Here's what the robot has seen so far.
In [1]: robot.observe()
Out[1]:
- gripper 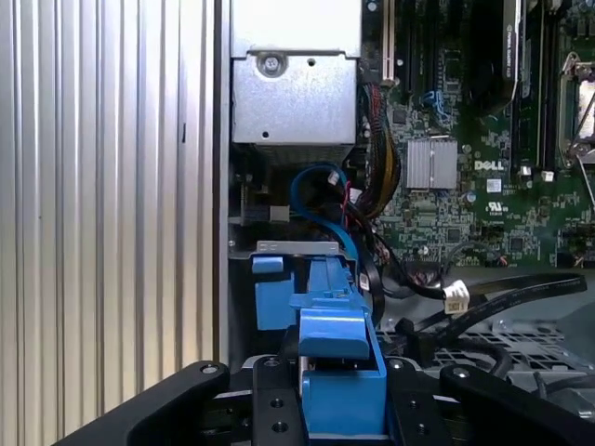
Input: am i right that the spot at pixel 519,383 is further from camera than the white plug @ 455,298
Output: Yes.
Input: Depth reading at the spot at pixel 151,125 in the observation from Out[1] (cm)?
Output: Roughly 34.8 centimeters.
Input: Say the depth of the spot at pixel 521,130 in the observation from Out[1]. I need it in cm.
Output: Roughly 31.5 centimeters.
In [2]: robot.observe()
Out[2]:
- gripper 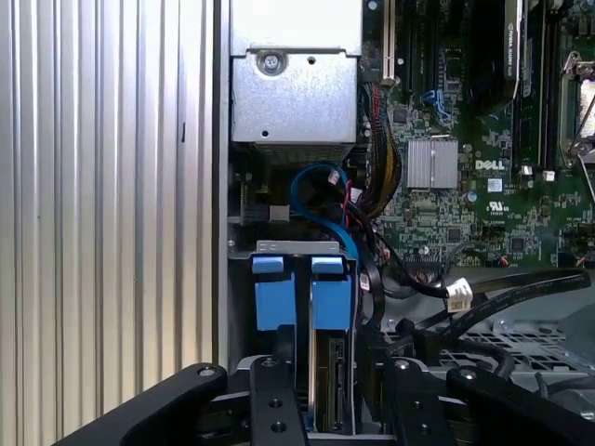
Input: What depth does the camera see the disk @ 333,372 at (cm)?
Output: Roughly 20.4 centimeters.
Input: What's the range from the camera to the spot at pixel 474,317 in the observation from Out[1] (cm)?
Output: Roughly 18.0 centimeters.
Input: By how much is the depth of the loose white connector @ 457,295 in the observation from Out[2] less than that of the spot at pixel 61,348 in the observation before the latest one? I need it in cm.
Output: 15.2 centimeters.
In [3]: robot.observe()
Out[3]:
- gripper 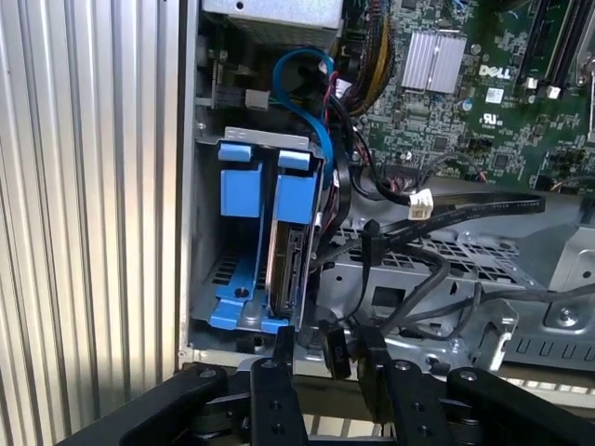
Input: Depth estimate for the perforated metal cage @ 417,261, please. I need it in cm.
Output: Roughly 29.7 centimeters.
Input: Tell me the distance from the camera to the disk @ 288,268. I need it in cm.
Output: Roughly 22.3 centimeters.
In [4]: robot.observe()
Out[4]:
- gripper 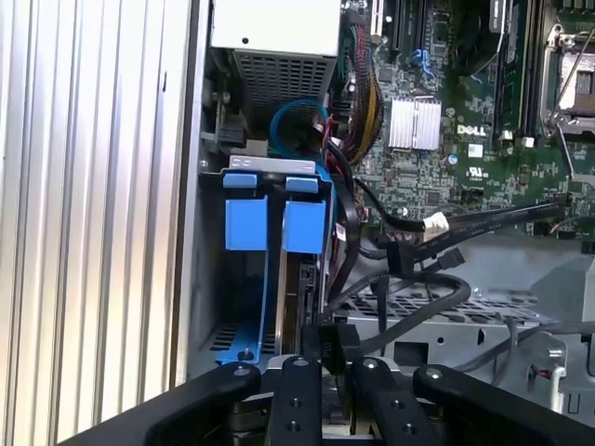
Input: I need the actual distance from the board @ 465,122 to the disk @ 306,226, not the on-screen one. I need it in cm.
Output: Roughly 22.0 centimeters.
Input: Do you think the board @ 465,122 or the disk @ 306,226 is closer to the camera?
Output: The disk.
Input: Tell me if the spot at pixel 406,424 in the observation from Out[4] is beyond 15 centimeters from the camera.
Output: No.
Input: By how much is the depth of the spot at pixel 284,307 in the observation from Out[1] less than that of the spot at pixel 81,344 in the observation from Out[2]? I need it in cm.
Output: 15.3 centimeters.
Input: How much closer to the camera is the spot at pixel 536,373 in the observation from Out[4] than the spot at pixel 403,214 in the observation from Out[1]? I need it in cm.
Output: 12.0 centimeters.
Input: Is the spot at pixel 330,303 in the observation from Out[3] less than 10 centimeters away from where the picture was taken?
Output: No.
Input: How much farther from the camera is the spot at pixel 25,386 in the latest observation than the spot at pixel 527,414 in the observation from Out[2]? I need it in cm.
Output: 24.6 centimeters.
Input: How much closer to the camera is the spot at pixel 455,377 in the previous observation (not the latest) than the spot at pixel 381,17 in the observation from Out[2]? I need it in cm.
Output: 20.8 centimeters.
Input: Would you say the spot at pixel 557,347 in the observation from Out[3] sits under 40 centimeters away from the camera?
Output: Yes.
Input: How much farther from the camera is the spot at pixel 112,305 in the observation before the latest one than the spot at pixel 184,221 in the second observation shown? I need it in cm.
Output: 5.3 centimeters.
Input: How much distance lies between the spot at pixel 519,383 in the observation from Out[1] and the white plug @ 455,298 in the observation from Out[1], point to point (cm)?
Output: Roughly 10.8 centimeters.
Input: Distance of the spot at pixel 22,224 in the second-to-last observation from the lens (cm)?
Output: Roughly 37.4 centimeters.
